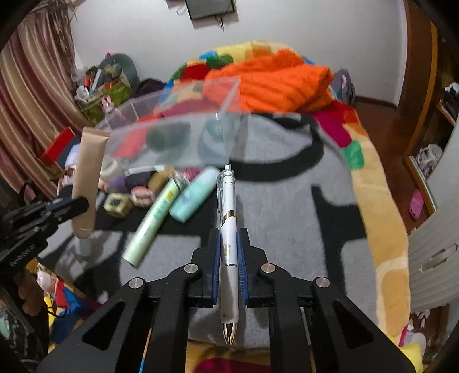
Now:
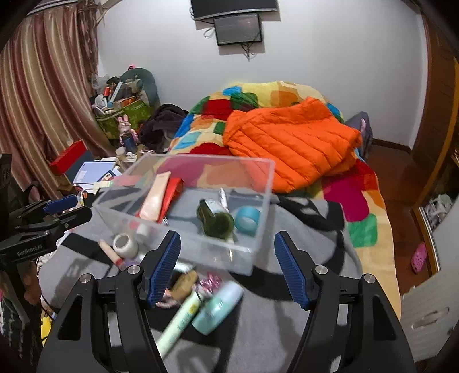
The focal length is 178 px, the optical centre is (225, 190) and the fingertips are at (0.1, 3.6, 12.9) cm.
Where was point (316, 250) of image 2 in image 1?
[292, 141]
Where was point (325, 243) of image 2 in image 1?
[301, 137]
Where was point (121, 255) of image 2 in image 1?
[106, 178]
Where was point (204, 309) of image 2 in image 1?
[181, 194]
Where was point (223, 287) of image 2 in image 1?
[200, 175]
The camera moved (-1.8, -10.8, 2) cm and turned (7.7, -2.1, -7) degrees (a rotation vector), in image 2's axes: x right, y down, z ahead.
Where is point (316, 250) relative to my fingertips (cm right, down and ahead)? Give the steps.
Same point in image 1: (292, 141)
Lens distortion: too large to triangulate
Estimated depth: about 21.3 cm
Right of the camera: about 12.6 cm
Down from the camera: about 8.3 cm
From the fingertips = (right, down, depth) - fingertips = (12.6, 8.3, 21.3) - (0.1, 3.6, 12.9) = (12.5, 4.7, 8.4) cm
Between the fingers? no
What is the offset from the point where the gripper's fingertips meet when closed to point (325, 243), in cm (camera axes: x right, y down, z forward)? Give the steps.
Same point in image 1: (301, 137)
Lens distortion: too large to triangulate
Estimated depth: about 21.8 cm
Right of the camera: about 14.3 cm
Down from the camera: about 7.6 cm
From the fingertips = (right, down, depth) - fingertips = (14.3, 7.6, 21.8) - (0.1, 3.6, 12.9) = (14.2, 4.0, 8.9) cm
Between the fingers? no
